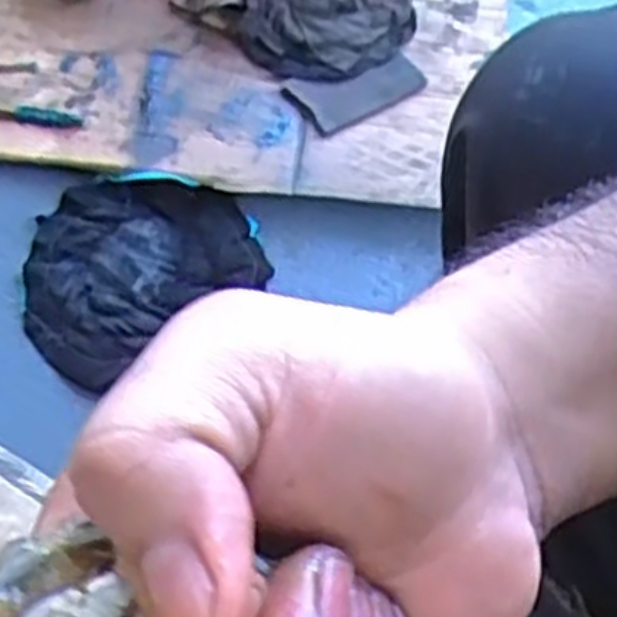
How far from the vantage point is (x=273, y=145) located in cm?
90.1

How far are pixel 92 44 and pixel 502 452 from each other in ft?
2.715

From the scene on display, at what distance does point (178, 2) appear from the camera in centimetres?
98.5

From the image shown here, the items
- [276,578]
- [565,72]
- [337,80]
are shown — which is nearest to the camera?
[276,578]

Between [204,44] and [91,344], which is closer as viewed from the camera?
[91,344]

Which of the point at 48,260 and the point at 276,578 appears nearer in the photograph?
the point at 276,578

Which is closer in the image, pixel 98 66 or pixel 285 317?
pixel 285 317

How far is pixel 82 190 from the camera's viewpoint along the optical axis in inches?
34.90

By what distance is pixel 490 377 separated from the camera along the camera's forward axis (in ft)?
0.716

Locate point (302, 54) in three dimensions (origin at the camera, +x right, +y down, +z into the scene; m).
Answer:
(-0.005, -0.230, 0.957)

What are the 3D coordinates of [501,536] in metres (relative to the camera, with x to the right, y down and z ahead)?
(0.039, 0.046, 0.220)

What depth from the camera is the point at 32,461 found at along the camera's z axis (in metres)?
0.798

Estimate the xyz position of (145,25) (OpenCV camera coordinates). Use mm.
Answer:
(-152, -263, 980)

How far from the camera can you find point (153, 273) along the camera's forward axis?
2.780ft

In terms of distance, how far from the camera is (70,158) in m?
0.889

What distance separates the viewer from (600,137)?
0.363m

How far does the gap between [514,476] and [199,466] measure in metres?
0.083

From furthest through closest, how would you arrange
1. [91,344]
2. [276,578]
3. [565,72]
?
[91,344], [565,72], [276,578]

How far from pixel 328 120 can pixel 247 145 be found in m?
0.076

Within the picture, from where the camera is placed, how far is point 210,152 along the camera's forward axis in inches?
35.17

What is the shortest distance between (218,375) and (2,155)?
2.575 ft

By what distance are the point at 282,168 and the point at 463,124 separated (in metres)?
0.495

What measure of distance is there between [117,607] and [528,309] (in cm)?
10.8
